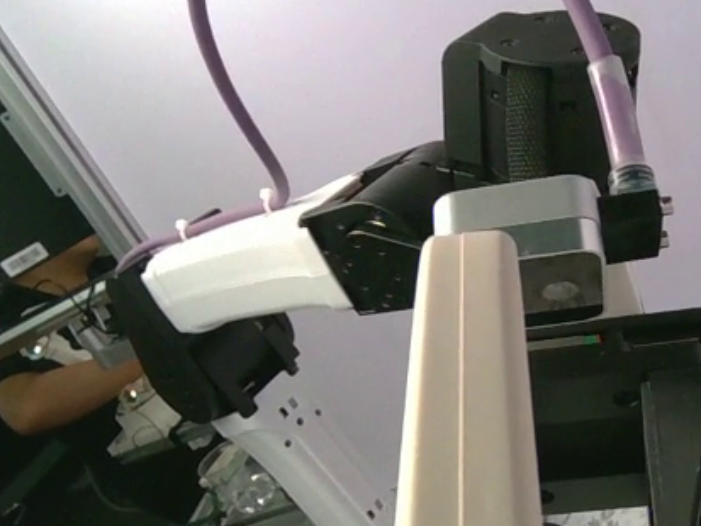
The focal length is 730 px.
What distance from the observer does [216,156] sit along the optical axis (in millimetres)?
828

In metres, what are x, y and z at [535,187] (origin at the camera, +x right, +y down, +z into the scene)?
(0.047, -0.019, 0.179)

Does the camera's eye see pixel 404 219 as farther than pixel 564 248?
Yes

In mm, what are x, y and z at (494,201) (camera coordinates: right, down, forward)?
(37, -16, 182)

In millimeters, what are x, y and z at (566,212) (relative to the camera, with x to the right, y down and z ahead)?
(52, -12, 172)

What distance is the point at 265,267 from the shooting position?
0.413 m

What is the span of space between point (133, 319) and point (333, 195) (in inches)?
8.20

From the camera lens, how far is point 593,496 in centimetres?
23.4

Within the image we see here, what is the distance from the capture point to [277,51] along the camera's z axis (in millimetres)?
761

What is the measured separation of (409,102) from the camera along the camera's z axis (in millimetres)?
747

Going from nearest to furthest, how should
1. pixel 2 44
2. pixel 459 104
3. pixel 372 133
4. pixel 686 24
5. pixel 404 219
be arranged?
pixel 459 104 < pixel 404 219 < pixel 686 24 < pixel 372 133 < pixel 2 44

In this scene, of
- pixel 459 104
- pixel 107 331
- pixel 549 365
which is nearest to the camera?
pixel 549 365

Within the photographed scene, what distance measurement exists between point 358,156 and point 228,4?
19.1 cm

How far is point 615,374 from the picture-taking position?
20.3cm

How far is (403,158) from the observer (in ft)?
1.175

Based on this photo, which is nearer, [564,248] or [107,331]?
[564,248]

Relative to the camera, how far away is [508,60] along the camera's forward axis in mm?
247

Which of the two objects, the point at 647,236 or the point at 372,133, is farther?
the point at 372,133

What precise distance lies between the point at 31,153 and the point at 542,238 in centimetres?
83.8

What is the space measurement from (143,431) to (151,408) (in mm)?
51

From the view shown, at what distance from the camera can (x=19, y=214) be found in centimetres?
96.5

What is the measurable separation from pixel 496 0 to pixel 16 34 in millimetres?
495

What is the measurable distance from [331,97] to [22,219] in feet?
1.453
